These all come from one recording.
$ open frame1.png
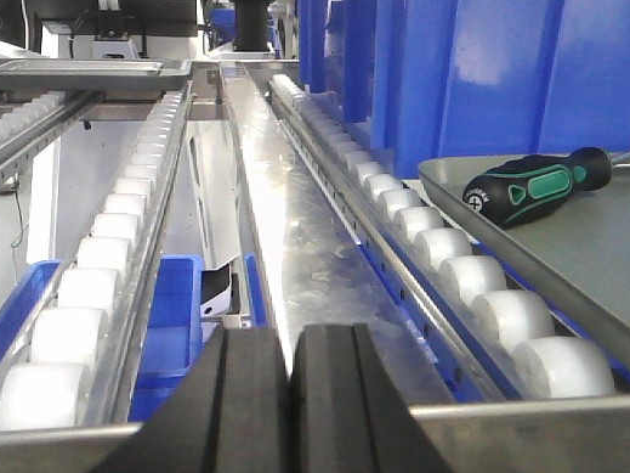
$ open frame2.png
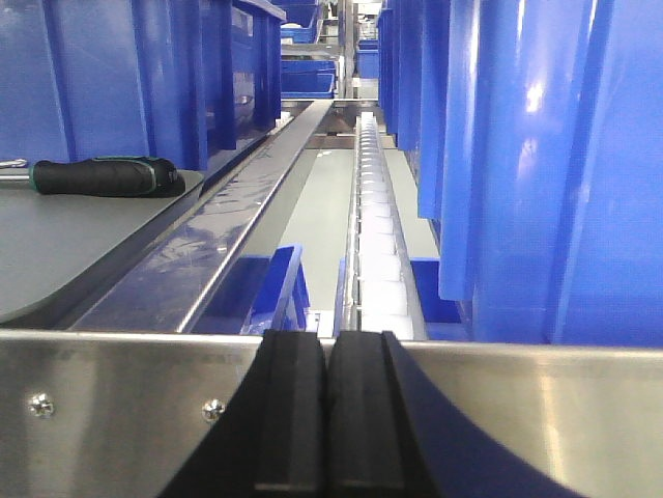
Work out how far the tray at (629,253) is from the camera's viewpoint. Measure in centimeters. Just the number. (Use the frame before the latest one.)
28.8
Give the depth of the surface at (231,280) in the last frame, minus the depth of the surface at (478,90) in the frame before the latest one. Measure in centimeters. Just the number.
-12.0
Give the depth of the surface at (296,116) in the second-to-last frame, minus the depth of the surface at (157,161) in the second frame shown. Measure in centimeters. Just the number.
36.1
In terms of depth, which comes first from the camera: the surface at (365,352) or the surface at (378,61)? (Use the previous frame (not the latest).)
surface at (365,352)
